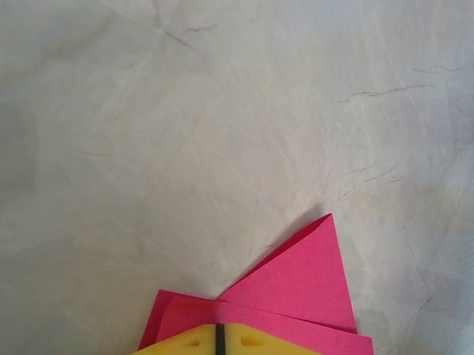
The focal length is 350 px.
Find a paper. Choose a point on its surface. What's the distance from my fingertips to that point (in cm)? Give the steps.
Where the fingertips would meet: at (219, 340), depth ~ 9.3 cm
Paper: at (298, 283), depth ~ 11.1 cm
Forward = object depth - fingertip depth = 11.1 - 9.3 = 1.8 cm
Right of the fingertips ~ 2.5 cm
Down from the fingertips ~ -1.2 cm
Distance = sqrt(forward**2 + right**2 + down**2) = sqrt(1.8**2 + 2.5**2 + (-1.2)**2) = 3.3 cm
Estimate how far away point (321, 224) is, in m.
0.113
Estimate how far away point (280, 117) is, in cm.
9.8
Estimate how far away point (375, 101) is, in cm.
12.5
